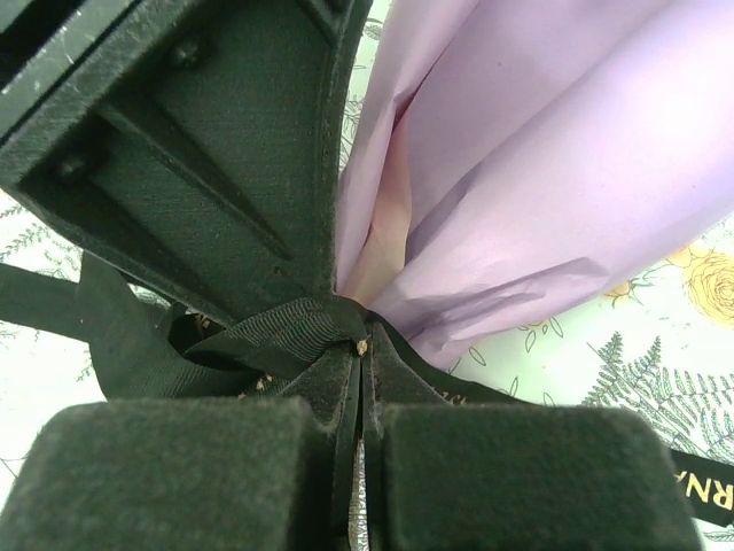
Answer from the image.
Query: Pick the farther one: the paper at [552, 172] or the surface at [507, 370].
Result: the surface at [507, 370]
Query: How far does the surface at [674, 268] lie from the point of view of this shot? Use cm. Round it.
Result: about 22 centimetres
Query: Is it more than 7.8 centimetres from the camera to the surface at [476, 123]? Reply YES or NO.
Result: YES
